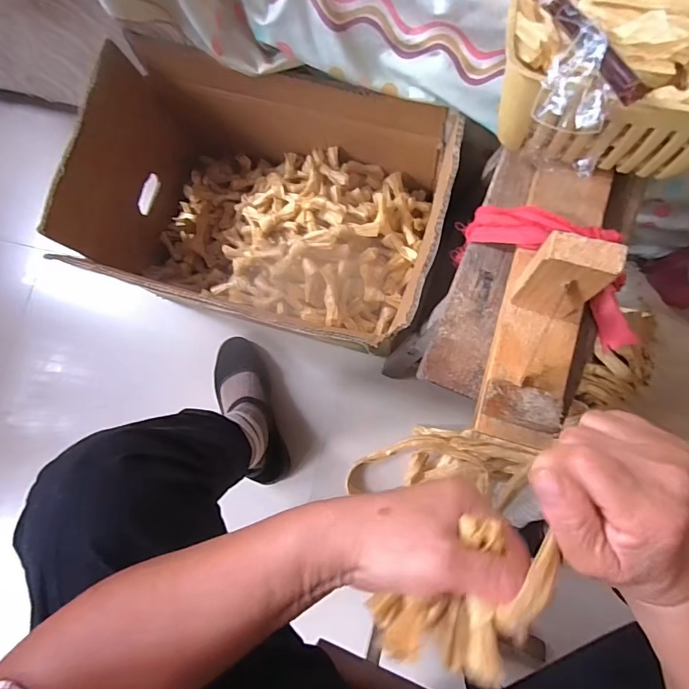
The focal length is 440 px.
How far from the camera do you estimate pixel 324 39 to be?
45.2 centimetres

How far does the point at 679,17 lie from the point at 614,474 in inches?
11.78

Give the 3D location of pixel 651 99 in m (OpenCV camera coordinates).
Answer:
(0.205, -0.164, 0.297)

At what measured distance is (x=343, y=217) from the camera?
0.61 metres

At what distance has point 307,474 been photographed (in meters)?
0.73

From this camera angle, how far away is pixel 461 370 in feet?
1.24

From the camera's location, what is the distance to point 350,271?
587 millimetres

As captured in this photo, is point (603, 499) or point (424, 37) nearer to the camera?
point (603, 499)

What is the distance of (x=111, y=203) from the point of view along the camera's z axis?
2.092ft

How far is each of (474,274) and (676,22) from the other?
0.20 m

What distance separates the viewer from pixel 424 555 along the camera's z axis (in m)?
0.23

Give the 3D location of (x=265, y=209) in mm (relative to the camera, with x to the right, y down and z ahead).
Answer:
(-119, -201, 665)

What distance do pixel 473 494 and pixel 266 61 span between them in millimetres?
489

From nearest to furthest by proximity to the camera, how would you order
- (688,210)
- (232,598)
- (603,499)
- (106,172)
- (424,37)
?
(603,499)
(232,598)
(424,37)
(688,210)
(106,172)

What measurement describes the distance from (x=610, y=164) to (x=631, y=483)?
0.27 m

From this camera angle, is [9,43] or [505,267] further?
[9,43]

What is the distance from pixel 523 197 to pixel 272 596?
372 millimetres

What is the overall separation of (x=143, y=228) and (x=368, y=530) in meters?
0.64

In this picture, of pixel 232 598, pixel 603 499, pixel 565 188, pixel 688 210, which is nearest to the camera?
pixel 603 499

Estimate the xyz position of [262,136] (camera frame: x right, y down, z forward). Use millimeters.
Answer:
(-129, -325, 698)

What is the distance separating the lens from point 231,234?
27.06 inches

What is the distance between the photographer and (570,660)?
37.5cm

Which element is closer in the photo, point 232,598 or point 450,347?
point 232,598
